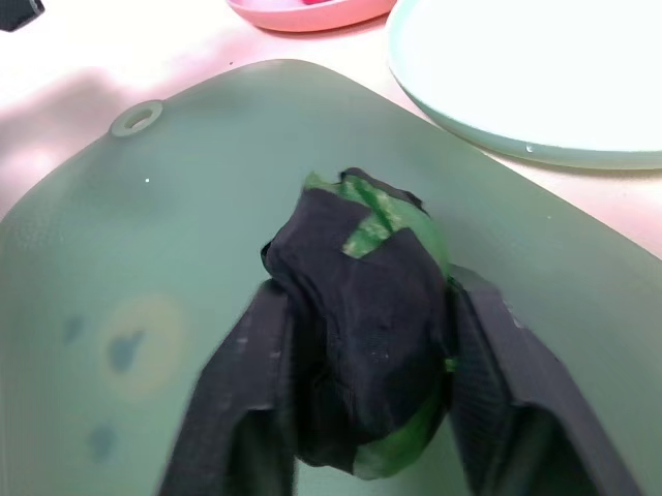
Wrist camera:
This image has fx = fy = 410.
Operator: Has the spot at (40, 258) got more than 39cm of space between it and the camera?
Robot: No.
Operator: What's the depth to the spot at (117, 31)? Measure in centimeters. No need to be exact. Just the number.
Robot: 36
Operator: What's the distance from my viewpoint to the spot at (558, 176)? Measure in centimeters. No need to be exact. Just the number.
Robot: 15
